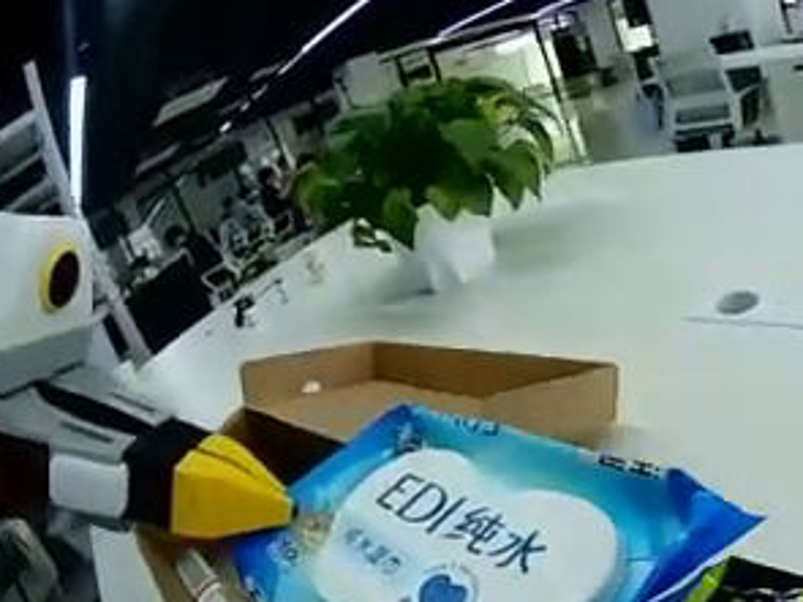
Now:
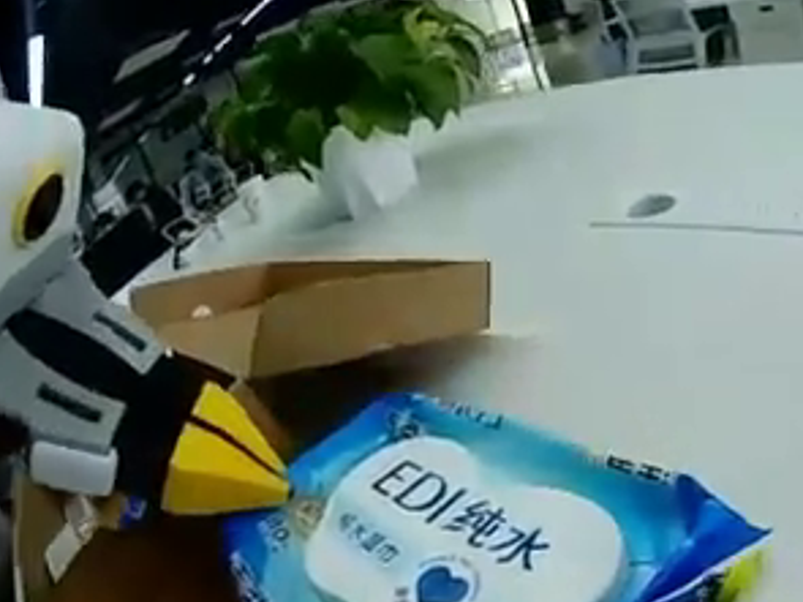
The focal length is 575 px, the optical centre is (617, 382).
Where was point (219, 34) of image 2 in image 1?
[256, 82]
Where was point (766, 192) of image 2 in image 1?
out of view
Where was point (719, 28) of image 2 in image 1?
[753, 88]
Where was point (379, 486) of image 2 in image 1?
moved
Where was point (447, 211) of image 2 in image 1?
[532, 292]
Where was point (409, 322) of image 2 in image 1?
[559, 420]
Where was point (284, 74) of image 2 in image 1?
[372, 153]
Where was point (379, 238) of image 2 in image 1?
[467, 317]
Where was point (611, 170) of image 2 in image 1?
[689, 260]
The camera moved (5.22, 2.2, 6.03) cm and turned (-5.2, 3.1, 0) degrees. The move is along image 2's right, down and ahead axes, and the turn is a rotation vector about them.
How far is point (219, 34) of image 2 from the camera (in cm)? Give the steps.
Same point in image 1: (256, 82)
Lens distortion: too large to triangulate
Depth ≈ 427.8 cm
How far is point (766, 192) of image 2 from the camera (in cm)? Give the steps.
Same point in image 1: out of view, so can't triangulate
Depth ≈ 41.5 cm
